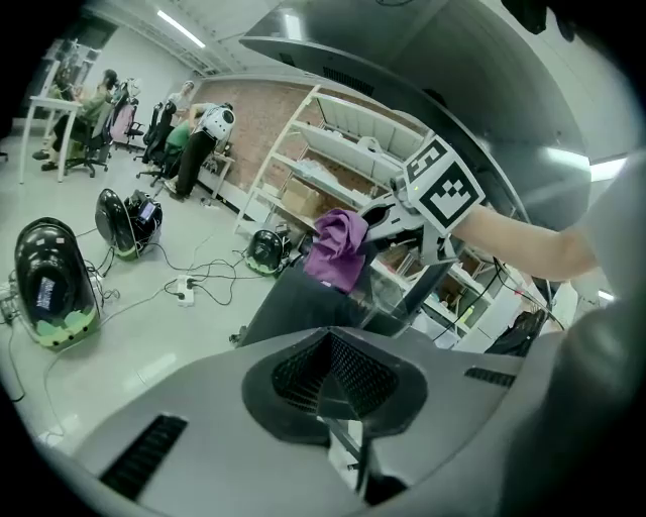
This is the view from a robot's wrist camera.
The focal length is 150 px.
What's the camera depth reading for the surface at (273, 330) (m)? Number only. 0.17
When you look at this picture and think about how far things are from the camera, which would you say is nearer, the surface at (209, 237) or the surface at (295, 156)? surface at (209, 237)
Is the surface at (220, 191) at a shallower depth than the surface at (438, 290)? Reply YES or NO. NO
